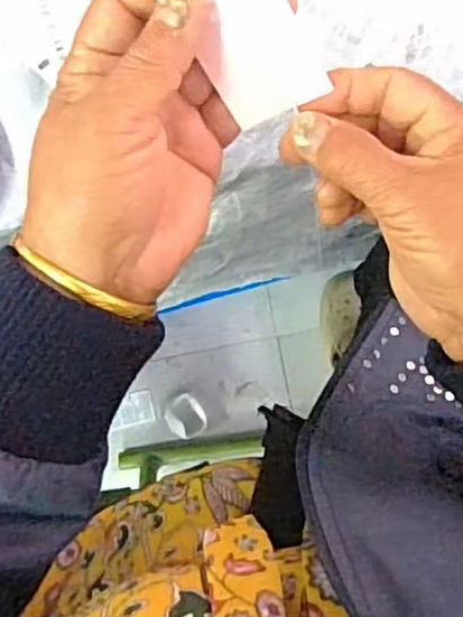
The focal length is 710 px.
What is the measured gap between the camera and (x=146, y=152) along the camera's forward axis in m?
0.263

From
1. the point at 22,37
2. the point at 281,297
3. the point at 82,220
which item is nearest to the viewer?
the point at 82,220

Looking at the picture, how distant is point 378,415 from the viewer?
37.7 centimetres

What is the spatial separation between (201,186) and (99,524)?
0.611ft

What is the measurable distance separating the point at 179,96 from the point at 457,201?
0.408ft

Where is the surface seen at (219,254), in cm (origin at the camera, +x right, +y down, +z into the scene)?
(-0.9, -4.4, 56.0)

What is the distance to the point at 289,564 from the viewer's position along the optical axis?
0.269m

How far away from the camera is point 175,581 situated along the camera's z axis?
10.36 inches

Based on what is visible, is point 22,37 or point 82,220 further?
point 22,37

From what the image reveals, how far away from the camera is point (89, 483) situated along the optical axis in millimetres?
300

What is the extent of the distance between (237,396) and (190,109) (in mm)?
624

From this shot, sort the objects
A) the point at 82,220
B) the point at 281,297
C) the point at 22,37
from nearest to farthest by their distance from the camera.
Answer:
the point at 82,220, the point at 22,37, the point at 281,297

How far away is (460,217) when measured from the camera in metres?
0.259

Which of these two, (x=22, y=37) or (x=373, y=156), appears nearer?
(x=373, y=156)

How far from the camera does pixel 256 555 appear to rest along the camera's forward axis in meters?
0.271

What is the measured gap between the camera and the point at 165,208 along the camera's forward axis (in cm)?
28.6

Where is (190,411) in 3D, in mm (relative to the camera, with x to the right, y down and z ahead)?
(-49, 124, 887)

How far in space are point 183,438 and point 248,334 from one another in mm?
149

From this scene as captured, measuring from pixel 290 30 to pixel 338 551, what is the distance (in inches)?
10.15

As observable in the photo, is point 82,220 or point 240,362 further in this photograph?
point 240,362

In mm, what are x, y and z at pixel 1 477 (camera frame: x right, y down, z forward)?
(-81, 59, 263)

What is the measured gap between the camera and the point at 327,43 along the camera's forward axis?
0.357m

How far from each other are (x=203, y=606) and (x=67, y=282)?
12.3 centimetres
